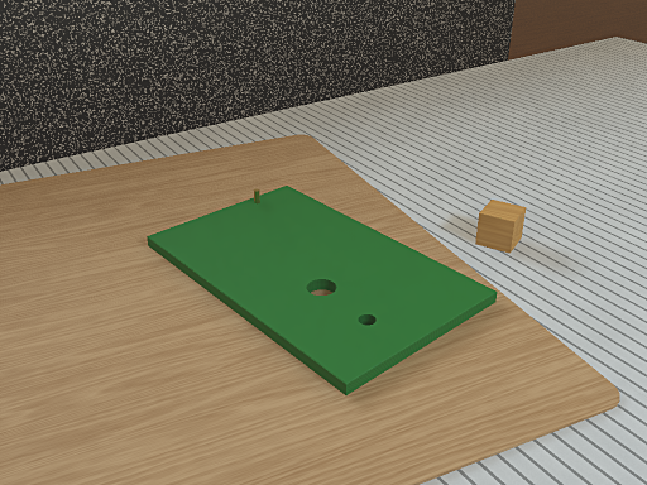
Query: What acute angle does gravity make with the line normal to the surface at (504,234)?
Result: 90 degrees.
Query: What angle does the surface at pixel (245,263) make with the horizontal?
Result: 0 degrees.
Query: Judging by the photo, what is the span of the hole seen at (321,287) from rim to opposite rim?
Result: 1.9 cm.
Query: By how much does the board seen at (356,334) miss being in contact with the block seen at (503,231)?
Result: 5.0 cm.
